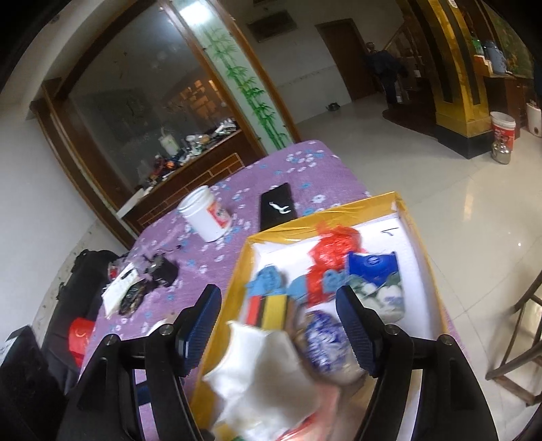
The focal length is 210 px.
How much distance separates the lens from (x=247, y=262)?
30.7cm

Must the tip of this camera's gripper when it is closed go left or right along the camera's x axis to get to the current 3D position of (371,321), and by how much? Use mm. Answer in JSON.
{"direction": "right", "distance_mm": 39}

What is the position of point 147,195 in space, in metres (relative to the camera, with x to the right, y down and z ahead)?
(-0.922, -0.272, 1.278)

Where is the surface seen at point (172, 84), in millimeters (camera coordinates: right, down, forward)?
(-687, -988, 992)

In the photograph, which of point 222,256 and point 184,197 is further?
point 184,197

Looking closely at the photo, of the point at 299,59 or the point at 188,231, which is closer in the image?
the point at 188,231

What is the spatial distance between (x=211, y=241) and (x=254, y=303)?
28.6 centimetres

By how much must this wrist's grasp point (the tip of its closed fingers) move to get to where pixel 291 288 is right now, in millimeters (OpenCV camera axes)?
(16, 24, 95)

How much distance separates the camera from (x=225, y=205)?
22.73 inches

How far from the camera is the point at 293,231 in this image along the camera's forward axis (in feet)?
0.991

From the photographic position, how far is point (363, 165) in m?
1.819

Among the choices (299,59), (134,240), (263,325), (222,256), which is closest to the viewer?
(263,325)

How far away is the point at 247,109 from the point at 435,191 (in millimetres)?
1427

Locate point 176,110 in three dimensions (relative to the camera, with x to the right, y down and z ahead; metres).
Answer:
(-0.678, -0.835, 1.118)

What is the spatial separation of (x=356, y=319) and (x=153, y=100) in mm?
1609

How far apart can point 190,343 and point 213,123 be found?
4.663 feet

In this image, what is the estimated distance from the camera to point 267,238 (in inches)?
12.57

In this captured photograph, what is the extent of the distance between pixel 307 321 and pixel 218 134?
126.2 centimetres

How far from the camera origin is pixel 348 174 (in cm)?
40.7

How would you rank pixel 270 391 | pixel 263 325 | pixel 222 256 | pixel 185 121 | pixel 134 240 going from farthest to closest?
pixel 134 240 > pixel 185 121 > pixel 222 256 > pixel 263 325 > pixel 270 391

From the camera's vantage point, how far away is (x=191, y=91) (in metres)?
1.049

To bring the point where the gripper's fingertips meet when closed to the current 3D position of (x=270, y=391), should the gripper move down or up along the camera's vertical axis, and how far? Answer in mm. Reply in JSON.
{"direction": "down", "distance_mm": 82}

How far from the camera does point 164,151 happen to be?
129.1cm

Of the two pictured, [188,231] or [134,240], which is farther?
[134,240]

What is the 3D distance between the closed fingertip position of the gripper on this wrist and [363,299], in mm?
84

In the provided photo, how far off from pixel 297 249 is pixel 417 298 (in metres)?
0.182

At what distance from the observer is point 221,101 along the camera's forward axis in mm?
1118
